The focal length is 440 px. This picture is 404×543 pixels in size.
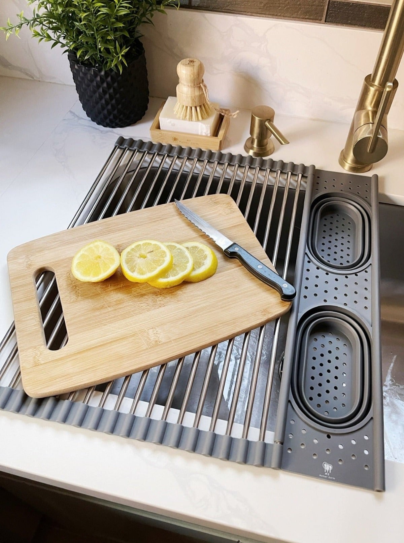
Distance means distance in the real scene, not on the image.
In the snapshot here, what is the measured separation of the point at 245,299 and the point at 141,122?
57 cm

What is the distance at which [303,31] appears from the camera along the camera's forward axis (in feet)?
3.00

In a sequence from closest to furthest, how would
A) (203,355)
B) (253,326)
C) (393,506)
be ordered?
(393,506), (253,326), (203,355)

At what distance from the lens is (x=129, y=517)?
2.38 ft

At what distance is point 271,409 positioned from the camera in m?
0.75

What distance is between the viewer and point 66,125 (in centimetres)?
105

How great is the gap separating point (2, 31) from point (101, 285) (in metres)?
0.80

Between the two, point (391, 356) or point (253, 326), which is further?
point (391, 356)

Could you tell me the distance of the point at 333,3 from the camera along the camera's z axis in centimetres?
88

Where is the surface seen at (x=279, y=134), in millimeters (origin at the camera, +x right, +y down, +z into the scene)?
(155, -274, 875)

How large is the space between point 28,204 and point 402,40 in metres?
0.75

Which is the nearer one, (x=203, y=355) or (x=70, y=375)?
(x=70, y=375)

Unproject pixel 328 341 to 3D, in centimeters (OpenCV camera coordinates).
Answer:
(20, 11, 71)

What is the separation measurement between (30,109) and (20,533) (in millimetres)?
1026

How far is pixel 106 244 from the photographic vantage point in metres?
0.74

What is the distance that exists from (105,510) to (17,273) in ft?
1.35

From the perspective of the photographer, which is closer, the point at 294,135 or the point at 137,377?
the point at 137,377

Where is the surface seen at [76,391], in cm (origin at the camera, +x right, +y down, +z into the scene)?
(-18, 17, 62)

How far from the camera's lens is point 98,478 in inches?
21.9

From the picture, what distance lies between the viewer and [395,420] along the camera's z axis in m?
0.79

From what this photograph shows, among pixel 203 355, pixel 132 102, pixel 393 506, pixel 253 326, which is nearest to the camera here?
pixel 393 506

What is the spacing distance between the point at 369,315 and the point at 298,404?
20 cm

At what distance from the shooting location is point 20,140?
3.35 ft
